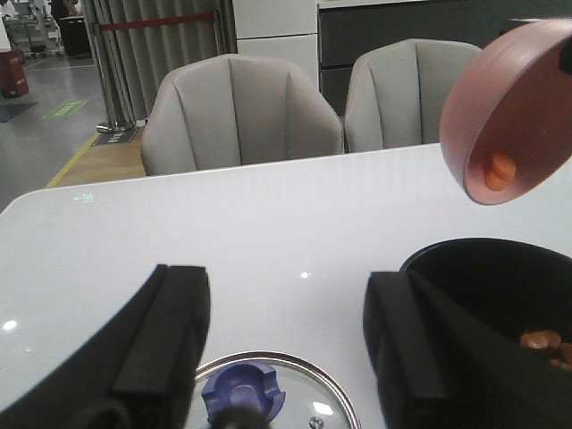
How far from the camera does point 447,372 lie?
0.08 metres

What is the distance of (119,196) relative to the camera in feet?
2.53

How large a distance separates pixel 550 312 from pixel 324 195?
15.46 inches

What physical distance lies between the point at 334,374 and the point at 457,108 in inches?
9.95

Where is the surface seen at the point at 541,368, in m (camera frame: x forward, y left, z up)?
(0.069, -0.040, -0.027)

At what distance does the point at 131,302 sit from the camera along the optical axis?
0.302 ft

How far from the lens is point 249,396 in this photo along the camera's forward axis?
0.32 meters

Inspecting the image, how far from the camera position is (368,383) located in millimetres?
383

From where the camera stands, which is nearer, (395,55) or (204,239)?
(204,239)

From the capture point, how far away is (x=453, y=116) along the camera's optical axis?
0.955 ft

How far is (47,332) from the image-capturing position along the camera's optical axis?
0.47 metres

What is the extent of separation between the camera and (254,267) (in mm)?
554

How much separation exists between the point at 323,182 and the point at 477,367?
70.5cm

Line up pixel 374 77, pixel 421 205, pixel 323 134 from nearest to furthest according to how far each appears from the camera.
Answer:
pixel 421 205, pixel 323 134, pixel 374 77

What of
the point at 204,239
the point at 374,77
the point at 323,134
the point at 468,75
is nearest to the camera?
the point at 468,75

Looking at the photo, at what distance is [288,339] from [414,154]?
543 mm

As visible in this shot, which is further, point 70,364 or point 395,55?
point 395,55

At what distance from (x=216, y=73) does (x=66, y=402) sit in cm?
110.4

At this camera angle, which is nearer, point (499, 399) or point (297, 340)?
point (499, 399)

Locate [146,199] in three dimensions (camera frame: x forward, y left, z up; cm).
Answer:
(75.2, 24.0, -0.9)

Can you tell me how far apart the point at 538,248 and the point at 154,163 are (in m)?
0.81

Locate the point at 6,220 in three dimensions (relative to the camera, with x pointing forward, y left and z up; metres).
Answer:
(0.711, 0.451, -0.041)

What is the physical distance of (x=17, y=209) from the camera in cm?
74.4
